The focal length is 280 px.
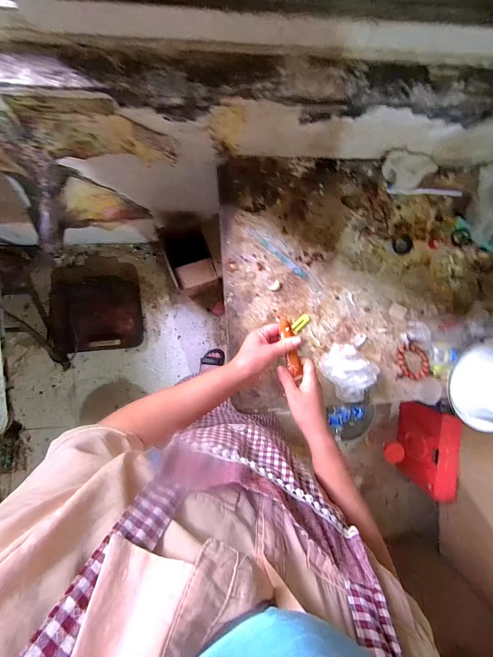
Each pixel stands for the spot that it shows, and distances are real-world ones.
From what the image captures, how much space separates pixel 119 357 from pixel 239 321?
926mm

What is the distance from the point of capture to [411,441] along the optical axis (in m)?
1.40

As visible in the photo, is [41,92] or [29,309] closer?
[41,92]

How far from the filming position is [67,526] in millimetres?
179

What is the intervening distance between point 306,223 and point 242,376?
1.290ft

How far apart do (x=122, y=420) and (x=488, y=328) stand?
78.9 centimetres

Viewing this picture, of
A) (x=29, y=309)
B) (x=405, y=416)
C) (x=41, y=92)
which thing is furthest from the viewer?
(x=405, y=416)

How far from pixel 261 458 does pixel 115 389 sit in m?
1.18

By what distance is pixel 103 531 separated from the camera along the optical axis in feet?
0.63

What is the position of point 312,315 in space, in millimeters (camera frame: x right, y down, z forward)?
(147, -29, 639)

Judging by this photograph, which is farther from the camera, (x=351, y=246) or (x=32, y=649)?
(x=351, y=246)

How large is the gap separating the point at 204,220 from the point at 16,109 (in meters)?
0.59

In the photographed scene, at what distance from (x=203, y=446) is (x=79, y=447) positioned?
0.392 ft

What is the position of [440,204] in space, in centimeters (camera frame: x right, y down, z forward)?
(44.9, -28.7, 65.9)

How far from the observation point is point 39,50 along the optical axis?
0.40m

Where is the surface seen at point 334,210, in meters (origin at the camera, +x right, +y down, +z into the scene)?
(0.195, -0.263, 0.634)

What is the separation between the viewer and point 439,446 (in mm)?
1269

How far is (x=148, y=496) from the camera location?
0.22 metres

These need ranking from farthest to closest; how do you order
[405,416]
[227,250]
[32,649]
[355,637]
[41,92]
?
[405,416] > [227,250] > [41,92] > [355,637] > [32,649]

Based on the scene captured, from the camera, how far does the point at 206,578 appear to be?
0.521ft

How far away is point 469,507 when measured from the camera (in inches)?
48.82

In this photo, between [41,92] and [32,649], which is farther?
[41,92]

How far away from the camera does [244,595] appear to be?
0.537 feet
